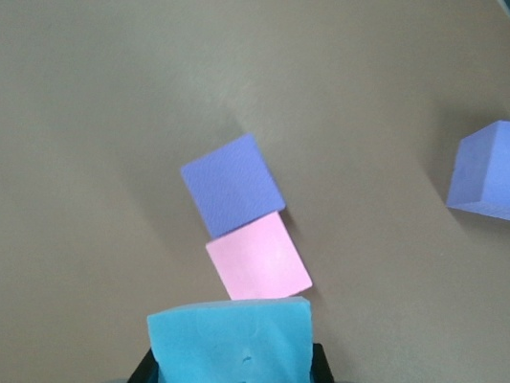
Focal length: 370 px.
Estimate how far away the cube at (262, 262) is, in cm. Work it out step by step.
Physical size ≈ 5.9 cm
Edges: (223, 282), (295, 247)
Size in pixels = √((295 − 223)² + (282 − 247)²) = 80 px
Distance from the camera = focal length × physical size ÷ size in pixels = 370 × 5.9 ÷ 80 = 27.3 cm
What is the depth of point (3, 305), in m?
0.355
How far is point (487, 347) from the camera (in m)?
0.321
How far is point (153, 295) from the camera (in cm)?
34.3
